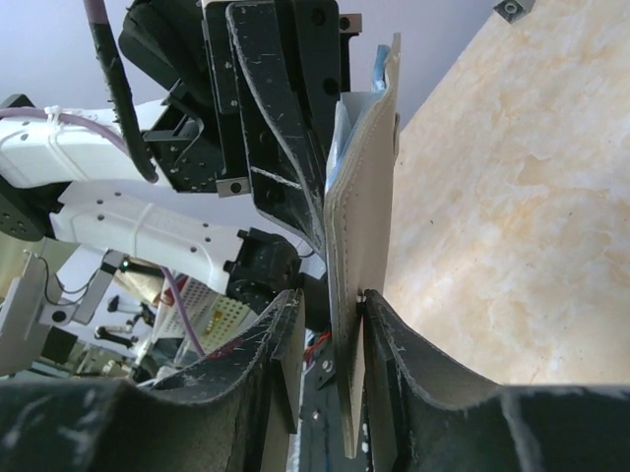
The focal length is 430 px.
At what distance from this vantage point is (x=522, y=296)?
292mm

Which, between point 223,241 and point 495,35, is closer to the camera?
point 223,241

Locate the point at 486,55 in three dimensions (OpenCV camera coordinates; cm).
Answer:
(21.6, -22.7, 51.9)

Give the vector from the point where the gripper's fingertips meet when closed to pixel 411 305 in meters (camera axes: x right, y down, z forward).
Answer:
(0.090, 0.047, 0.266)

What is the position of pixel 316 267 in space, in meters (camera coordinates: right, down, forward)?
(0.004, 0.052, 0.698)

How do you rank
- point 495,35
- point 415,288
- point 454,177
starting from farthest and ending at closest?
point 495,35
point 454,177
point 415,288

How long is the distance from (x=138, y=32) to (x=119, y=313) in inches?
129.68

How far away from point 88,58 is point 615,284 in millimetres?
744

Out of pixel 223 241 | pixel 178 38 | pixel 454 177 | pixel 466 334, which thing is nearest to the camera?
pixel 178 38

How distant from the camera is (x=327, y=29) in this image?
19.6 centimetres

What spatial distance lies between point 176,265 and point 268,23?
348 millimetres

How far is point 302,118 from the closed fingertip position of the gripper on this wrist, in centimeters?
8.7

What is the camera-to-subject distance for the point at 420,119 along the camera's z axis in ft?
2.037

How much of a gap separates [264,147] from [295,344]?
5.15 inches

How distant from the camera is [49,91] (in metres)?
0.704

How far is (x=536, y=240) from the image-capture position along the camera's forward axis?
0.994ft

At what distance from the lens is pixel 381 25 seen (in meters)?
0.626

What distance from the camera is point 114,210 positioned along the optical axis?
1.539ft

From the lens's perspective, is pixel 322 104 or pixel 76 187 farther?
pixel 76 187

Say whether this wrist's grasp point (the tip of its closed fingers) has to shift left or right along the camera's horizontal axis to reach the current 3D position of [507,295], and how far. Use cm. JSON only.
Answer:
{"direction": "right", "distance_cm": 13.7}

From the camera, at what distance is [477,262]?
0.354 m

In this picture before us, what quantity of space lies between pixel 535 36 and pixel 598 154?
0.217 m

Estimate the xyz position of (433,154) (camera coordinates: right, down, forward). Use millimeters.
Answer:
(149, -101, 524)

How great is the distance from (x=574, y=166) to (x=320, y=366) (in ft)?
1.130

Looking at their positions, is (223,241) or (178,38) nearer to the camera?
(178,38)

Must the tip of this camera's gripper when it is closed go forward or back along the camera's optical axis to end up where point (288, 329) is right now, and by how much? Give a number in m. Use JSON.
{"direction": "back", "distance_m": 0.045}

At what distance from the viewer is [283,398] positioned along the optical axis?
9.4cm
